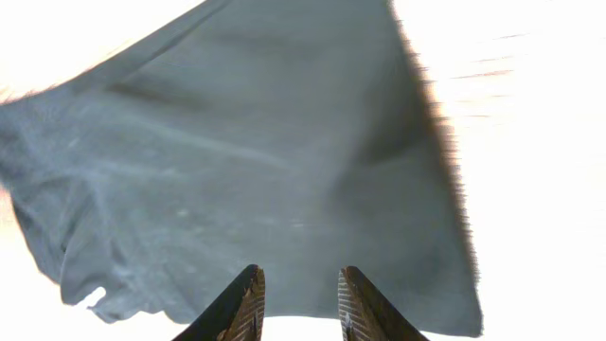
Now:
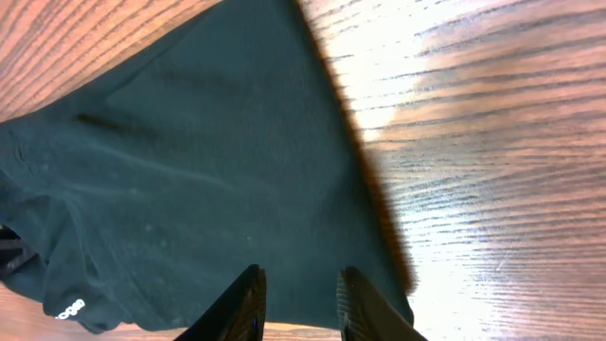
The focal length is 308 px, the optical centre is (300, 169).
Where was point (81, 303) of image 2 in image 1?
[102, 292]
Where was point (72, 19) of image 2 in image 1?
out of view
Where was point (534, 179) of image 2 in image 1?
out of view
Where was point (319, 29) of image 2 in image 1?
out of view
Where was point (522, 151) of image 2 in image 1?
out of view
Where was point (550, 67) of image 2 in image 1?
out of view
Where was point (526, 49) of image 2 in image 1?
out of view
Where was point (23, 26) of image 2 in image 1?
out of view
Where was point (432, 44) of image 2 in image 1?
out of view
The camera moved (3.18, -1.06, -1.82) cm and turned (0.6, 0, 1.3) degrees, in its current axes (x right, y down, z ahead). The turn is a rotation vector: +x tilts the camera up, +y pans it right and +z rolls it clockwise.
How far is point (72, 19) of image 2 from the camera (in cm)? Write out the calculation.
Match in image 1: out of view, so can't triangulate
Depth ≈ 20.4 cm
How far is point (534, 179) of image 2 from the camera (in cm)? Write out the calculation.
Match in image 1: out of view, so can't triangulate
Depth ≈ 13.1 cm
